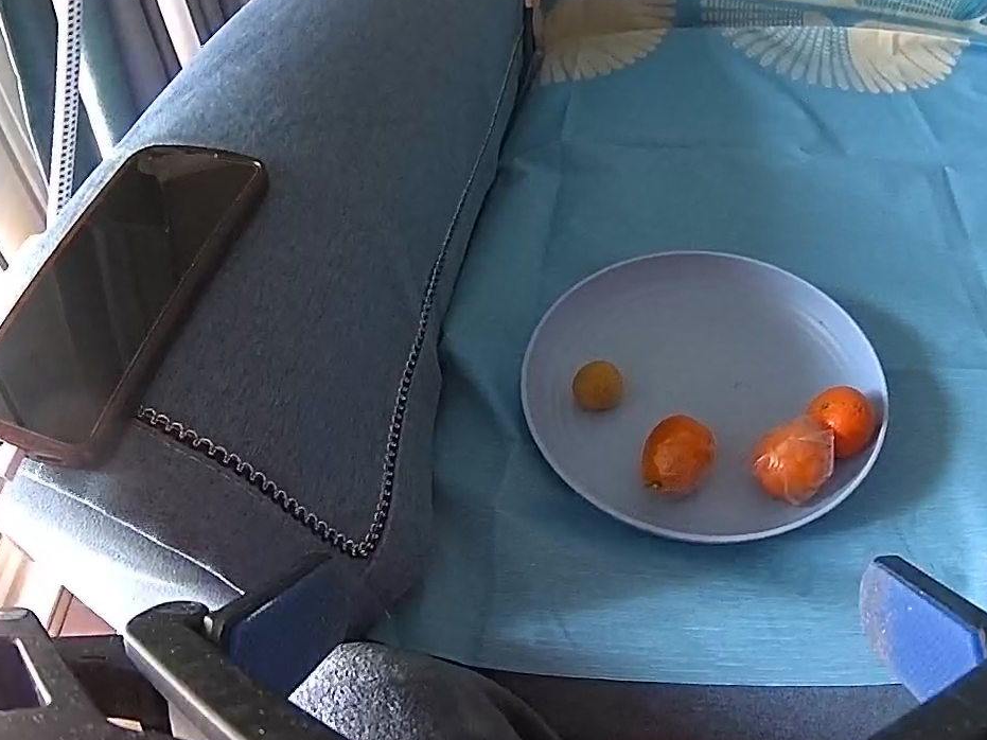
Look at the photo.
For a two-finger grasp, how wide is the wrapped orange, in centimeters? Answer in a sentence.
The estimated width of the wrapped orange is 3.9cm.

What is the direct line distance between the pale blue plate @ (718, 321) and the blue sofa armrest @ (336, 172), in centimeters? Answer in a sentence.
The distance separating the pale blue plate and the blue sofa armrest is roughly 23.7cm.

Which is closer: the small yellowish fruit, the black phone? Answer in a sentence.
Out of the small yellowish fruit and the black phone, closest to the camera is the black phone.

